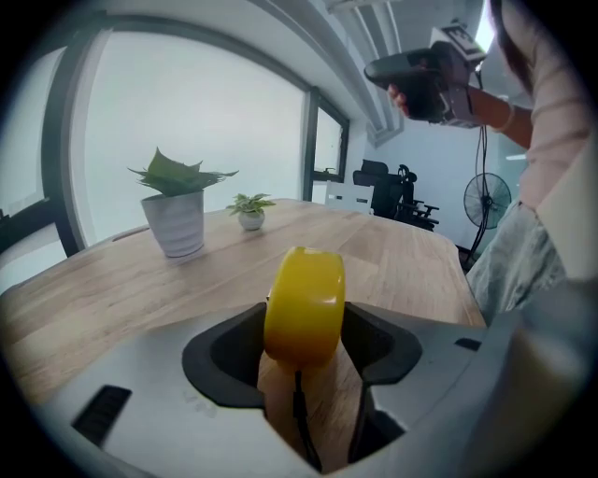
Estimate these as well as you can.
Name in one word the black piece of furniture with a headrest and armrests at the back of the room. Chair
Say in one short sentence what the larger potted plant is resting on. The larger potted plant is on the wooden table.
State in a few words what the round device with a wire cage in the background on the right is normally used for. Blowing air to cool people
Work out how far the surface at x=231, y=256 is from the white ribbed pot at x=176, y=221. About 9.7 cm
